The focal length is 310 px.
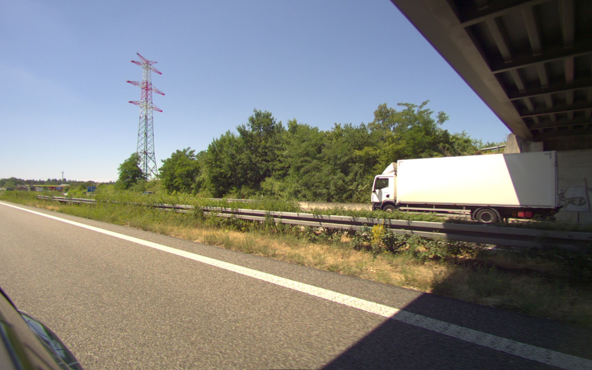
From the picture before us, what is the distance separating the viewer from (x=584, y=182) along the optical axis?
13032 mm

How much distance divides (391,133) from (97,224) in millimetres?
27251

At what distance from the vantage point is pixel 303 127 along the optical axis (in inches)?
1869

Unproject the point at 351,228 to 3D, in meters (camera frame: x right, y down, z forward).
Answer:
(1.37, 0.98, 7.08)

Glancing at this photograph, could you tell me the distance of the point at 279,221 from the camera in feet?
28.0

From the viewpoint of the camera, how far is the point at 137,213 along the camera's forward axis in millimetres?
14298

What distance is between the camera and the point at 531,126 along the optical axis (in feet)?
62.6

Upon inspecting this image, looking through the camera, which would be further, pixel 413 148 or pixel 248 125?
pixel 248 125

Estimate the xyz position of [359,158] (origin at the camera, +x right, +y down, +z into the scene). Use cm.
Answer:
(770, -283, 3457)

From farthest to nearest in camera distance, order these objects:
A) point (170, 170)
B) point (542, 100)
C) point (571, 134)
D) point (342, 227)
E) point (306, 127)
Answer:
point (170, 170) → point (306, 127) → point (571, 134) → point (542, 100) → point (342, 227)

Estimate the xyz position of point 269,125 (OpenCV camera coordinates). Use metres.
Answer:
(-3.21, -8.44, 46.16)

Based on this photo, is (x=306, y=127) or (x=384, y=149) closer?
(x=384, y=149)

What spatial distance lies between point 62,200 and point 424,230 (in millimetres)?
29575

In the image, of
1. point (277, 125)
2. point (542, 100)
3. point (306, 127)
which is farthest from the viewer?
point (277, 125)

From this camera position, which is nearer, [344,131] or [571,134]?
[571,134]

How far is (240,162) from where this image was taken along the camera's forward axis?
1913 inches

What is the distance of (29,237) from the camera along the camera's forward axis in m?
9.48

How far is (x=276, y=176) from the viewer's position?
43.0 meters

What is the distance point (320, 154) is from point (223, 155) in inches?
623

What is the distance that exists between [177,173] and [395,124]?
129 ft

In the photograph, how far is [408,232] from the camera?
611cm

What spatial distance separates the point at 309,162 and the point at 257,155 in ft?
34.7

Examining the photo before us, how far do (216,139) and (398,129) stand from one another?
29959mm
